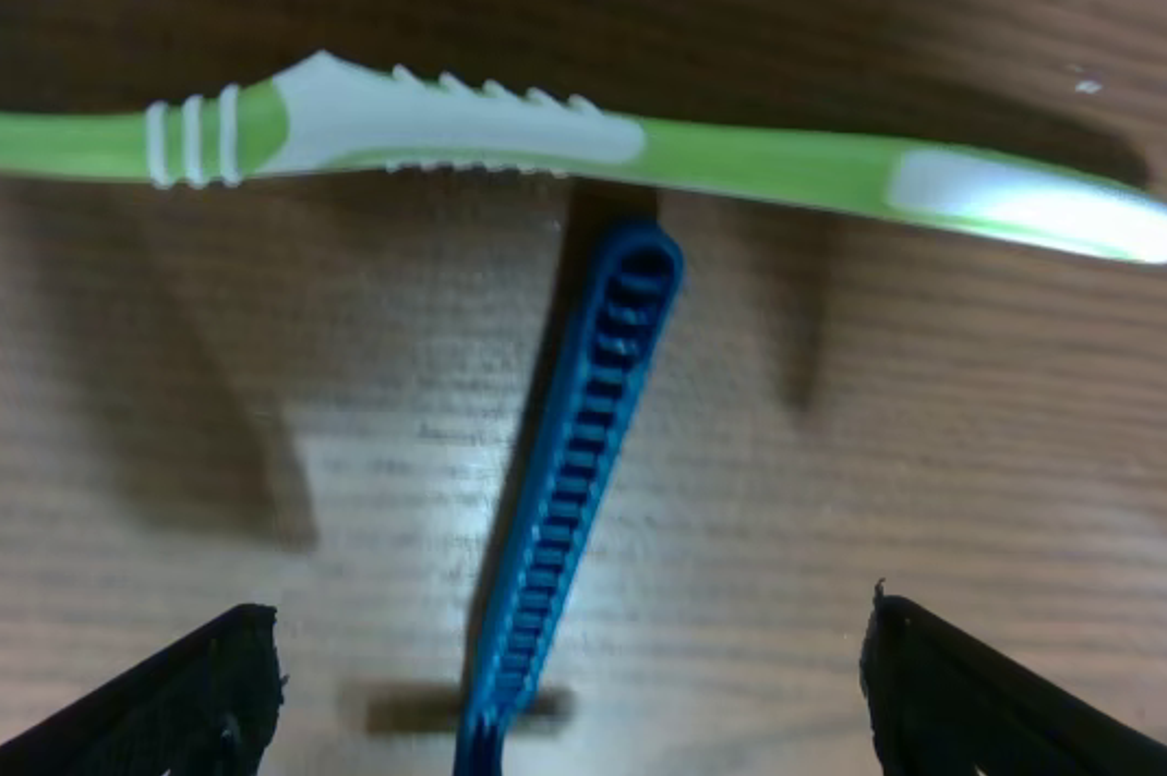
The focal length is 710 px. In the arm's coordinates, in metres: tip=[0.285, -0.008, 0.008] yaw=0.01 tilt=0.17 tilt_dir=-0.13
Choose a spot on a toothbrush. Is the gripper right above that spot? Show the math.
Toothbrush: at (337, 116)
Spot straight below the gripper: (536, 563)
Error right in the picture ≈ -0.021 m
Error up in the picture ≈ 0.064 m
Picture right, in the arm's axes = (cos(yaw), sin(yaw)) = (cos(0.01), sin(0.01)) = (1.000, 0.010)
Picture up, in the arm's axes = (-sin(yaw), cos(yaw)) = (-0.010, 1.000)
Move = error right · picture right + error up · picture up = -0.021 · (1.000, 0.010) + 0.064 · (-0.010, 1.000) = (-0.022, 0.064) m
New position = tip + move = (0.285, -0.008) + (-0.022, 0.064) = (0.263, 0.056) m
Distance to move = √((-0.022)² + 0.064²) = 0.068 m
Lined up (within 0.02 m)? 0.068 ≥ 0.02, so no
